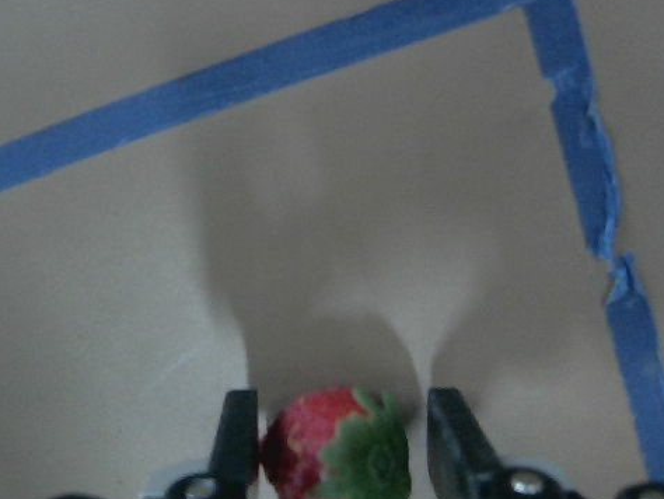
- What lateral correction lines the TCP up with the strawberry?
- Left: 0.003m.
